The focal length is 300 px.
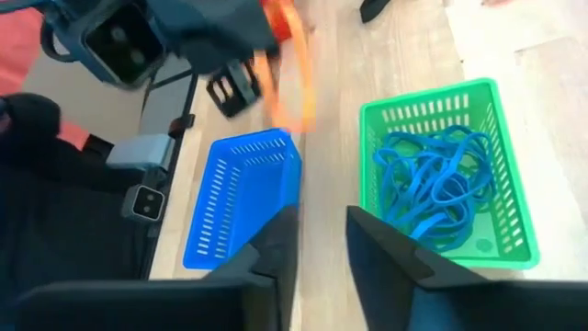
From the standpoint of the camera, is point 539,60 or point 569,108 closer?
point 569,108

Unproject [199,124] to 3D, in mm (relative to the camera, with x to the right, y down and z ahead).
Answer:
(-159, -70, 499)

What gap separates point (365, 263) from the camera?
0.277ft

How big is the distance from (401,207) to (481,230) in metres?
0.066

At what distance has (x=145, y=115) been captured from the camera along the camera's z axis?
7.129 ft

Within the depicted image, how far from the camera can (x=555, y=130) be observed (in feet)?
0.838

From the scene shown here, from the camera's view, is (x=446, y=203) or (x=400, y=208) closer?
(x=446, y=203)

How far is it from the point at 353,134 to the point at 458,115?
113mm

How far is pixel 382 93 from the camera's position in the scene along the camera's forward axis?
1.167ft

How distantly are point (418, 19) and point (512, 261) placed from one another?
0.315 m

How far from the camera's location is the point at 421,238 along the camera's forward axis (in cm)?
24.4

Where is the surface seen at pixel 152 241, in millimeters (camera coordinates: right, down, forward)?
(-208, 109, 433)

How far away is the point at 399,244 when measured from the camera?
75 millimetres

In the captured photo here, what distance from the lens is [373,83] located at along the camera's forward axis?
36.9cm

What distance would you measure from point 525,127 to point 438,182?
0.107 meters

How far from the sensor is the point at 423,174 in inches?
10.08

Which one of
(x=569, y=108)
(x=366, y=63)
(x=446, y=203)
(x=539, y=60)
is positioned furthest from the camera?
(x=366, y=63)
